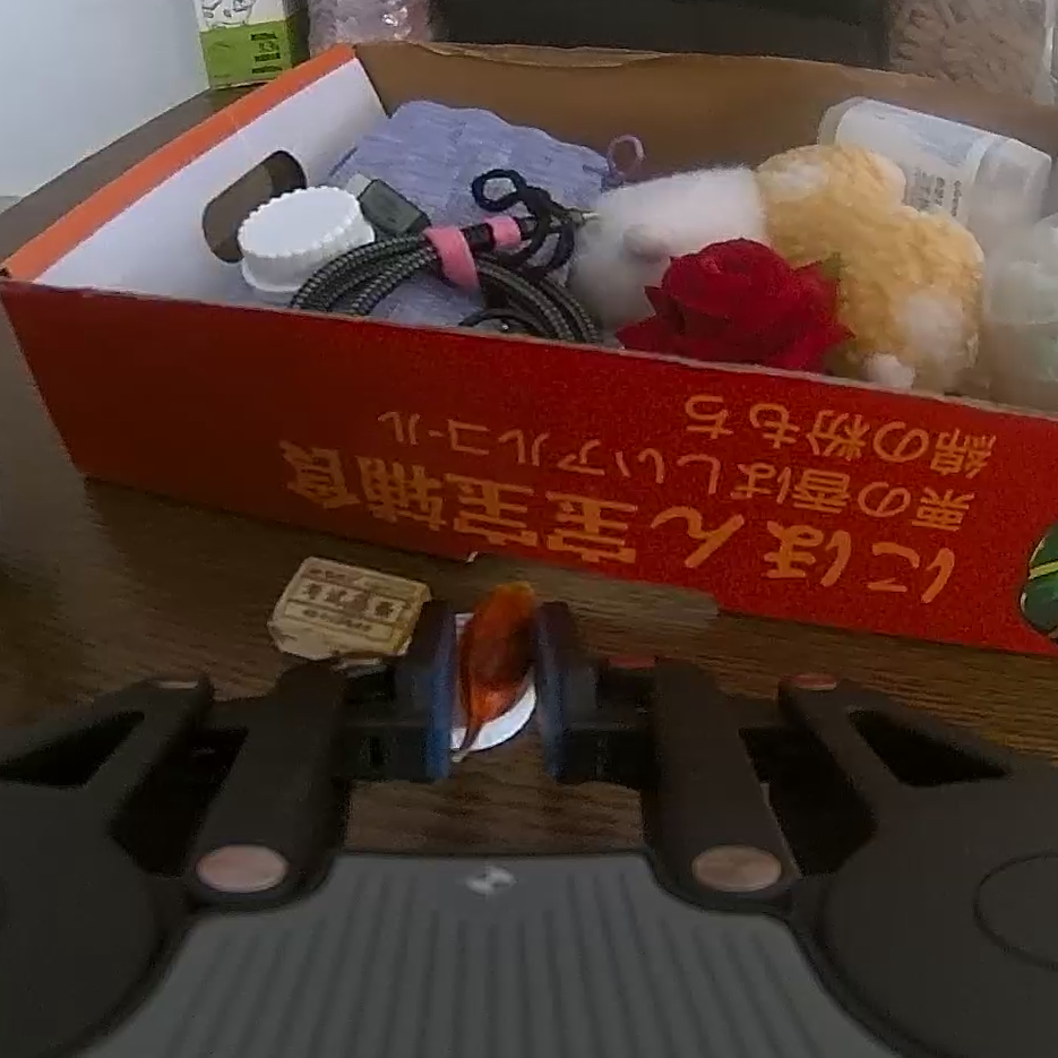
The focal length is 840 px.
Which way the white bottle cap at (293, 231) moves to reach the red cardboard box at (802, 497), left or right in the image: right.
the on-screen vertical direction for getting the white bottle cap at (293, 231) to the red cardboard box at (802, 497) is down
Pushing the white bottle cap at (293, 231) to the red cardboard box at (802, 497) moves it, in depth from the camera, closer
